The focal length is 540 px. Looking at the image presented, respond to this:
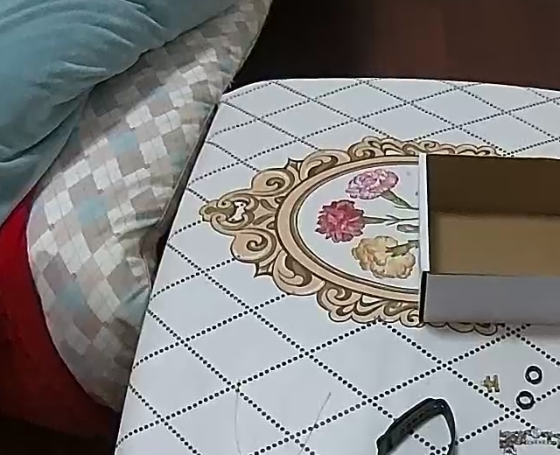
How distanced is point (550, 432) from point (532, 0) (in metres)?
1.646

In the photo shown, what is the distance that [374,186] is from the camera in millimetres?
509

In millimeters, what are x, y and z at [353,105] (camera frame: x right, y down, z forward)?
(77, -138, 590)

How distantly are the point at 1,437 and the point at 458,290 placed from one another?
37.48 inches

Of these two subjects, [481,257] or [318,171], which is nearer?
[481,257]

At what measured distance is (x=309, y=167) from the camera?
0.540 metres

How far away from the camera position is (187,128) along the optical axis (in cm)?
62.0

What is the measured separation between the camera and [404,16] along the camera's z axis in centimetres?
153.3

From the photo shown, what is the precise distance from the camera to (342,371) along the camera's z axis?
397 millimetres

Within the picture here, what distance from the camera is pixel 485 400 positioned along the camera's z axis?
36.0cm

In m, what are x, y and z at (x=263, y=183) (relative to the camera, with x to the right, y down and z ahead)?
(-0.017, -0.044, 0.537)

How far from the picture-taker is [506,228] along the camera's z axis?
17.74 inches

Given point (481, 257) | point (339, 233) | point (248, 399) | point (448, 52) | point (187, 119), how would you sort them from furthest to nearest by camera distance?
1. point (448, 52)
2. point (187, 119)
3. point (339, 233)
4. point (481, 257)
5. point (248, 399)

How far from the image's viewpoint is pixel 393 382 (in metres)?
0.384

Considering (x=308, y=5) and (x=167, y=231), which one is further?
(x=308, y=5)

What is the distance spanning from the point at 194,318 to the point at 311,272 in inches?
4.25

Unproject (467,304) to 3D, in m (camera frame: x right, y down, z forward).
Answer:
(0.139, 0.055, 0.379)

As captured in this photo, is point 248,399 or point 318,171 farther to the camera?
point 318,171

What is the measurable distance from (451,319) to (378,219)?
123 millimetres

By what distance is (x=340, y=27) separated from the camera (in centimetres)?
153.2

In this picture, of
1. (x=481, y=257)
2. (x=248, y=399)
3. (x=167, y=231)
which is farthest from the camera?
(x=167, y=231)

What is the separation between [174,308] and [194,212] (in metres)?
0.108

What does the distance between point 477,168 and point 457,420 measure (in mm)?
209
